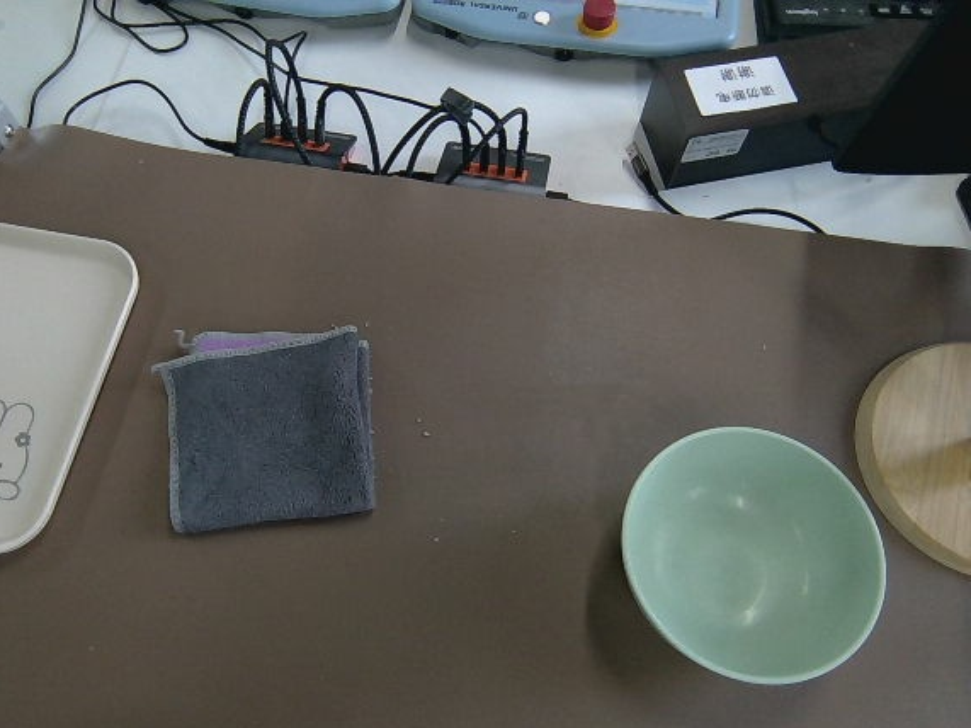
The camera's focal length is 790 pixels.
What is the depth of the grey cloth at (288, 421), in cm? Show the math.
Real size ≈ 12.5 cm
Opposite edges: (170, 436), (369, 412)
Size in the image = √((369 - 170)² + (436 - 412)²) = 200 px
Depth = focal length · real size / size in the image = 790 · 12.5 / 200 = 49.4 cm
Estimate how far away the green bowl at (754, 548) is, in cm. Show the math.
Real size ≈ 13.0 cm
Opposite edges: (700, 661), (806, 448)
Size in the image = √((806 - 700)² + (661 - 448)²) = 238 px
Depth = focal length · real size / size in the image = 790 · 13.0 / 238 = 43.2 cm
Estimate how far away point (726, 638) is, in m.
0.431
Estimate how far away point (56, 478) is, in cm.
48.2
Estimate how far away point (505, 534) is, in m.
0.472
